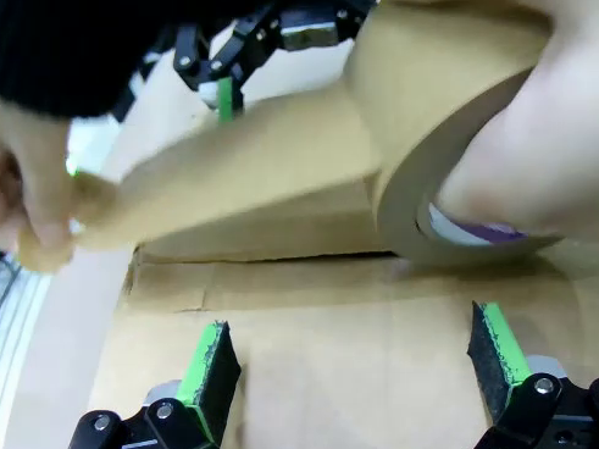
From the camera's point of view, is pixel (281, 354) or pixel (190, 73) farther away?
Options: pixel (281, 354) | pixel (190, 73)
pixel (190, 73)
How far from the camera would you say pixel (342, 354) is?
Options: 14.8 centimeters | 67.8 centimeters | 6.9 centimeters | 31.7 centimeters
14.8 centimeters
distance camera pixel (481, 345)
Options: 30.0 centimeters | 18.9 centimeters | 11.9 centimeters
11.9 centimeters
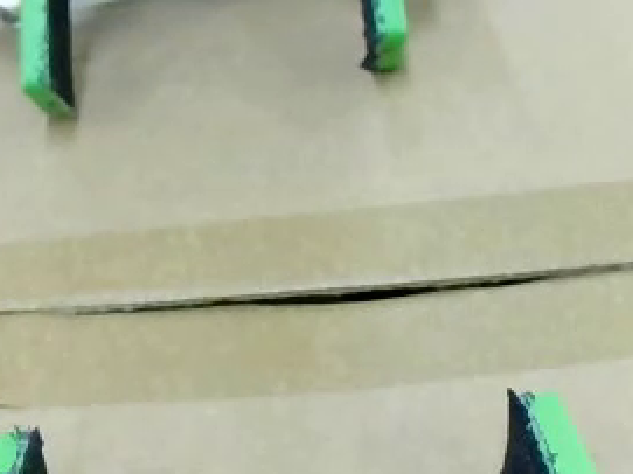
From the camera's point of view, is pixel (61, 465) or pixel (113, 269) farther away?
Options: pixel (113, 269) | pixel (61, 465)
pixel (113, 269)
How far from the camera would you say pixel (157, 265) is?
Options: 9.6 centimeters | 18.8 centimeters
18.8 centimeters
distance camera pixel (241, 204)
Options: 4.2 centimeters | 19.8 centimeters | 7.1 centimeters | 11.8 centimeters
19.8 centimeters
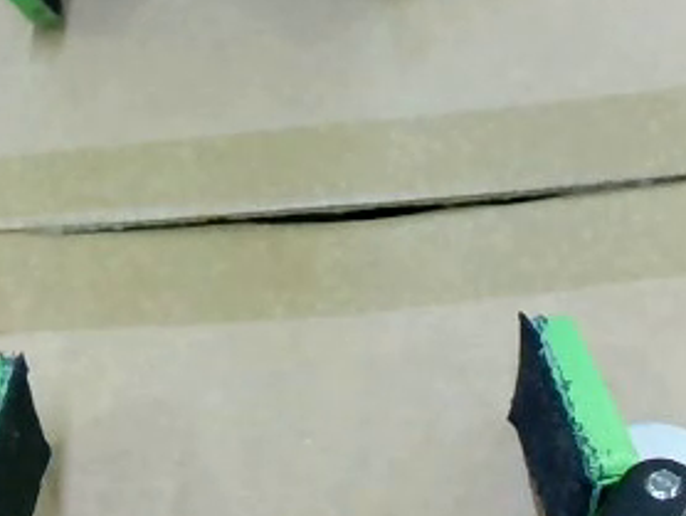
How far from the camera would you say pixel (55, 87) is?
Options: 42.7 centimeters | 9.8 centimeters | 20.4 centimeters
20.4 centimeters
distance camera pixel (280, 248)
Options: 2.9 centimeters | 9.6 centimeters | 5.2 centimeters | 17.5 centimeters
17.5 centimeters
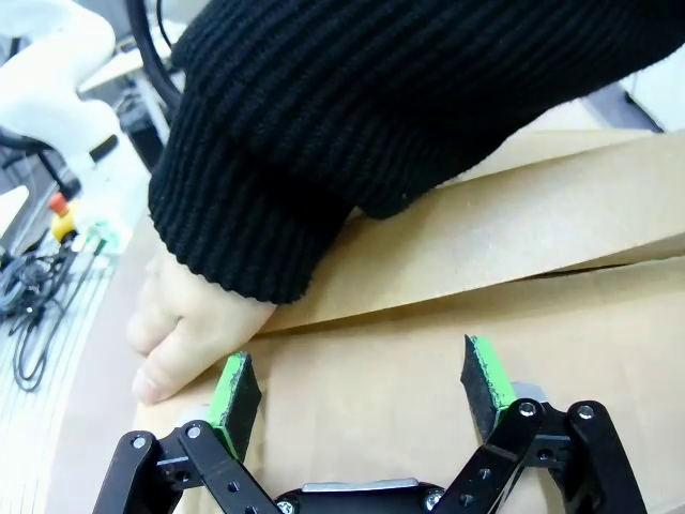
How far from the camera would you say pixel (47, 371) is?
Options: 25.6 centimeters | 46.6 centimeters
46.6 centimeters
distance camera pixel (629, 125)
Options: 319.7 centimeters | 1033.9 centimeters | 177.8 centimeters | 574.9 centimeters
177.8 centimeters
